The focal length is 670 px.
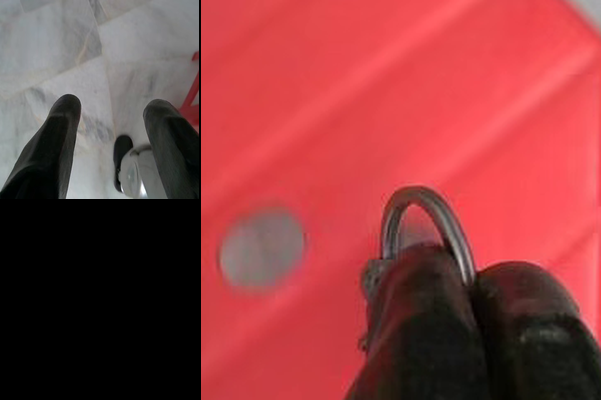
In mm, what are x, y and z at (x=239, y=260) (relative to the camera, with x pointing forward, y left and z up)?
(237, 58, -22)

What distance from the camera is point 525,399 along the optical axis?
0.060 metres

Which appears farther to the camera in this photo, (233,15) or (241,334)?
(233,15)

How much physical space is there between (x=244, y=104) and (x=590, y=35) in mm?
140

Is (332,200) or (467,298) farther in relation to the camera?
(332,200)

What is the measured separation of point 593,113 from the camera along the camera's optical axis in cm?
25.8

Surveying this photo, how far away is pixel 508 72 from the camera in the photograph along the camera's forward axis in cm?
26.2

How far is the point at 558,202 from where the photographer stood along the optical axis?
0.245m

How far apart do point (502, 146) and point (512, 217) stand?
2.8 cm

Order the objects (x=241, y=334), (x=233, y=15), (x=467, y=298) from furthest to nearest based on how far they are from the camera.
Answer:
(x=233, y=15) → (x=241, y=334) → (x=467, y=298)

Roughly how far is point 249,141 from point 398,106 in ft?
0.188

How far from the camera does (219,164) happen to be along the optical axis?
0.819 feet

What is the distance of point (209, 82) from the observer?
0.260m

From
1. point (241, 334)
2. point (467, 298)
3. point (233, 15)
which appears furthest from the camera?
point (233, 15)

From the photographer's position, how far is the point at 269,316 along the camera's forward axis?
0.231 meters

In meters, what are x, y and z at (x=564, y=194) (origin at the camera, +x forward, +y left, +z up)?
(0.246, -0.060, 0.002)

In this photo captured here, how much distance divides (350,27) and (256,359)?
0.436 ft

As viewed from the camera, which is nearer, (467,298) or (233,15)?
(467,298)

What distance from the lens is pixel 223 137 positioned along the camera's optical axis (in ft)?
0.830

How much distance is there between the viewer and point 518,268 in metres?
0.086

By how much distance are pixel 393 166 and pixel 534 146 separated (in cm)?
5.4

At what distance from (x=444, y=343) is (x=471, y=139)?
19.3cm

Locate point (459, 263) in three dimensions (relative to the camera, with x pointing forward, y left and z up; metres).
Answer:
(0.095, -0.008, -0.009)
